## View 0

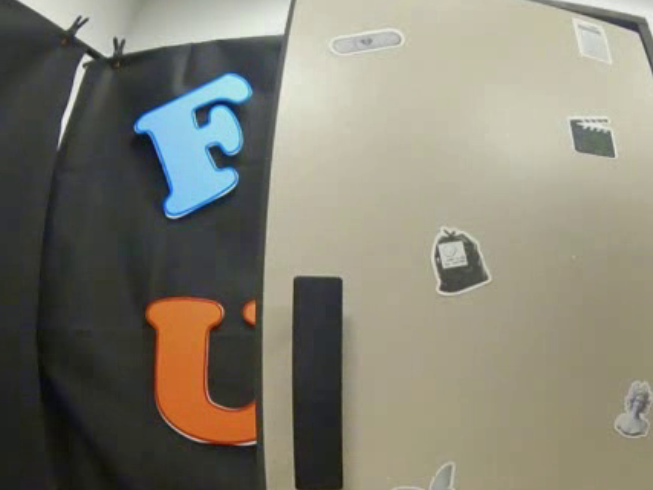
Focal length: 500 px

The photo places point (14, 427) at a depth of 71.8 centimetres.
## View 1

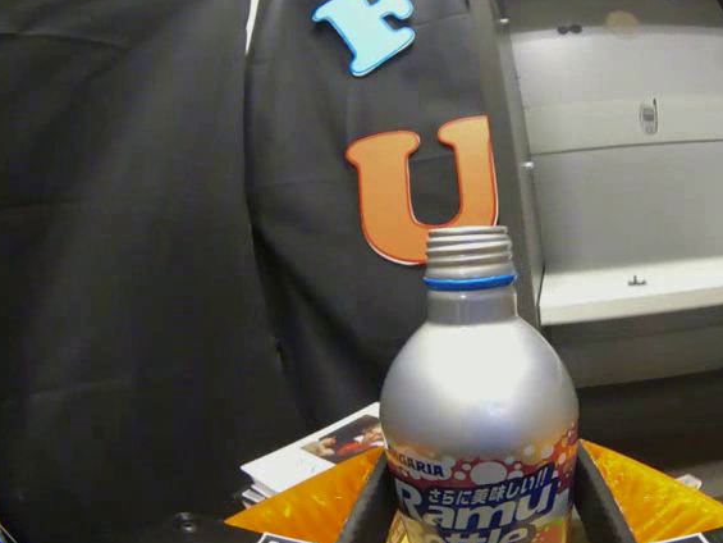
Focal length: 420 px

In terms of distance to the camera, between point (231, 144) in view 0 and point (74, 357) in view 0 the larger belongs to point (231, 144) in view 0.
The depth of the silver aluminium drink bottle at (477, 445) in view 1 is 8.3 centimetres.
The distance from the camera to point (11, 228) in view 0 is 81.1 centimetres.
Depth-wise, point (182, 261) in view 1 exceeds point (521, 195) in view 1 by 50.3 centimetres.
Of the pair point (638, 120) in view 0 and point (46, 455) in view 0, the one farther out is point (46, 455) in view 0.
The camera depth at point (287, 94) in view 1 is 86.1 centimetres.
